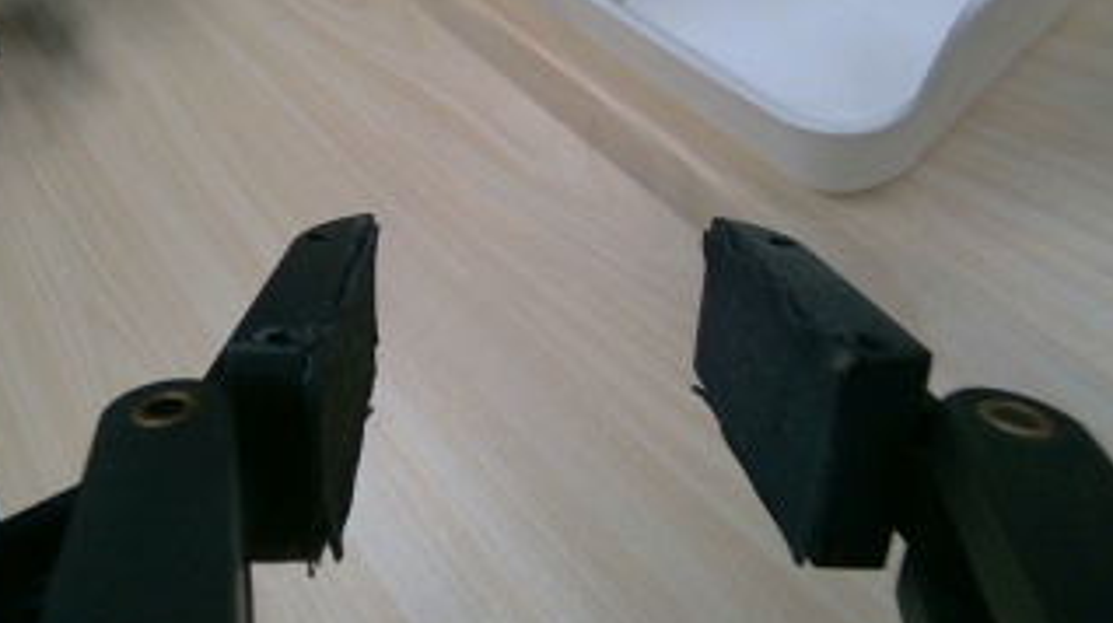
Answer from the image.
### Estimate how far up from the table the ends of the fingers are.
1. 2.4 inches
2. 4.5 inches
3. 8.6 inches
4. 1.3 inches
2

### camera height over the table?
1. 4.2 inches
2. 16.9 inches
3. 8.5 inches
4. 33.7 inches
3

